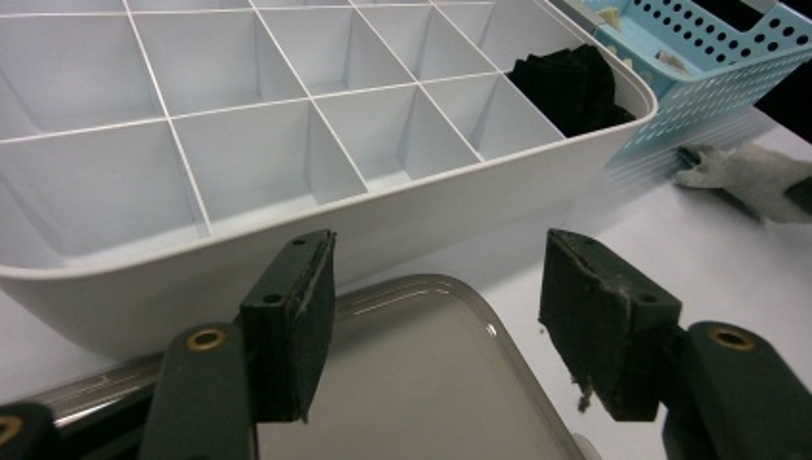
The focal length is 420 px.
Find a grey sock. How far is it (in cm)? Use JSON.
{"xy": [742, 173], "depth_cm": 30.0}
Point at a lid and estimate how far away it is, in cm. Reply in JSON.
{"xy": [422, 384], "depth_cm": 18.2}
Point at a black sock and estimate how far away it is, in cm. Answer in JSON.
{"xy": [569, 87], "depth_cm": 23.2}
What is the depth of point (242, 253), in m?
0.13
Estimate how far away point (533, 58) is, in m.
0.24
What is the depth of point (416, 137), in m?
0.24
